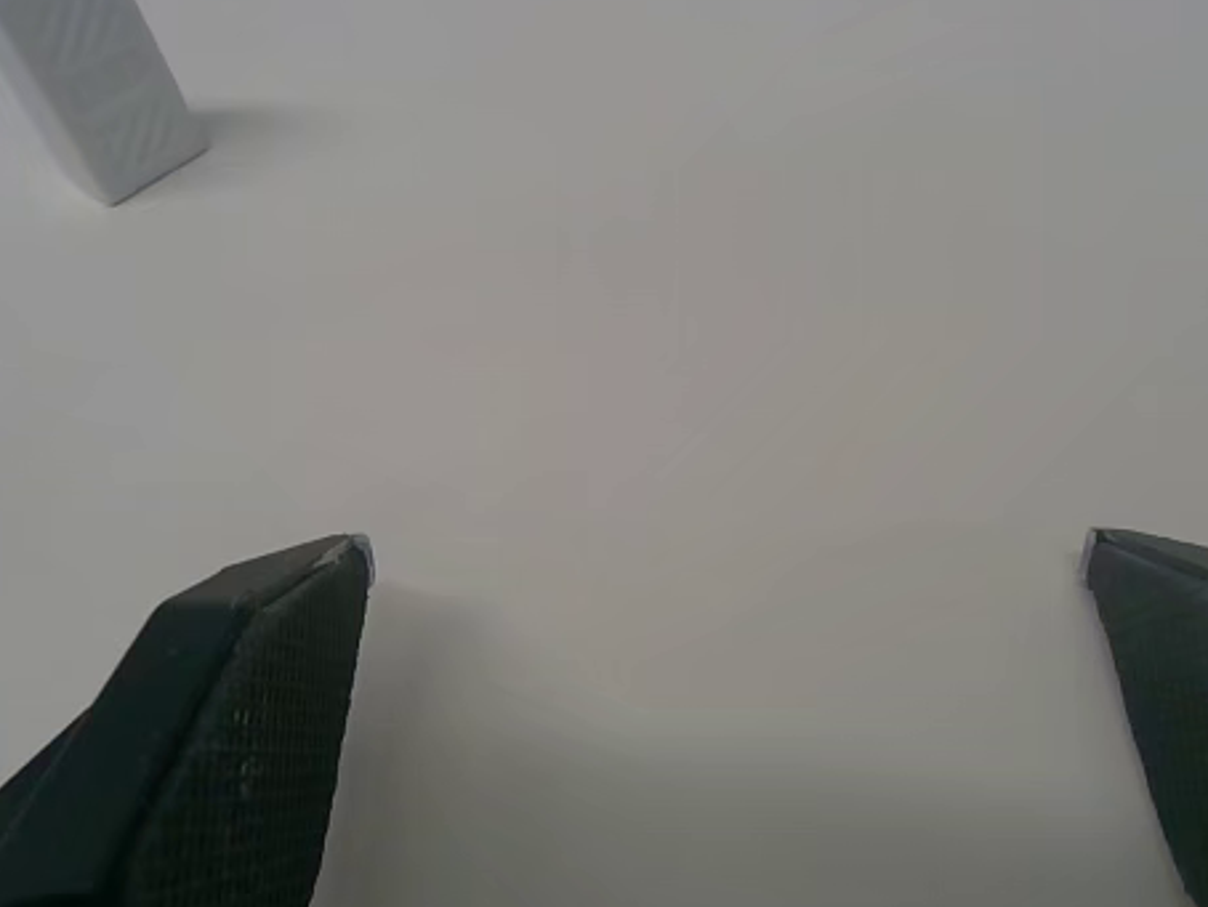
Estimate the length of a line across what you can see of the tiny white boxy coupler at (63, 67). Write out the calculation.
True span ≈ 2.0 cm
Endpoints: (16, 97), (142, 18)
Span in the image = √((142 - 16)² + (97 - 18)²) = 149 px
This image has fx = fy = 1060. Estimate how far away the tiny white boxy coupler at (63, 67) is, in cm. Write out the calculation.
Distance from the camera = focal length × true span / span in the image = 1060 × 2.0 / 149 = 14.2 cm
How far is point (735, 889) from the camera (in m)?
0.090
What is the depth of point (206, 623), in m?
0.072
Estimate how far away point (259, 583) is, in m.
0.080
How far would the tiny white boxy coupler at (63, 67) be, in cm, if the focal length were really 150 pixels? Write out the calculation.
Distance from the camera = focal length × true span / span in the image = 150 × 2.0 / 149 = 2.0 cm
